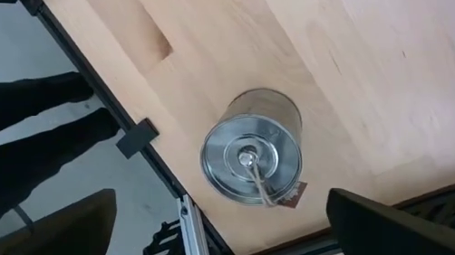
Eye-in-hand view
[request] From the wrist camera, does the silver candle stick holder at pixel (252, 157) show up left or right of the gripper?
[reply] right
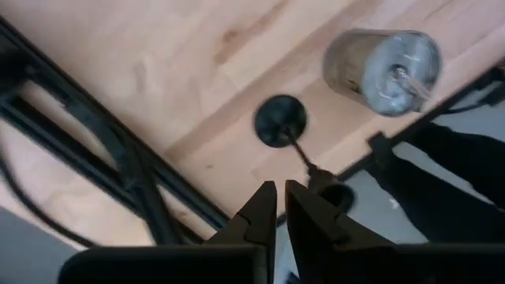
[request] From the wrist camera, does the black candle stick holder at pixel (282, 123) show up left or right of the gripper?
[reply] right
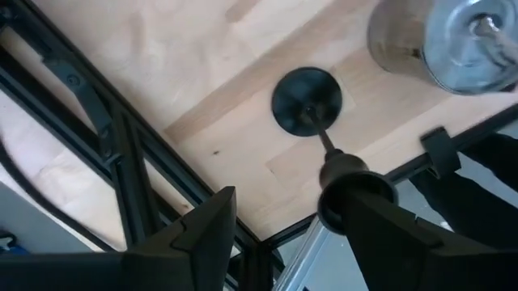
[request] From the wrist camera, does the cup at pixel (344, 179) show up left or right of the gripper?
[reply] right
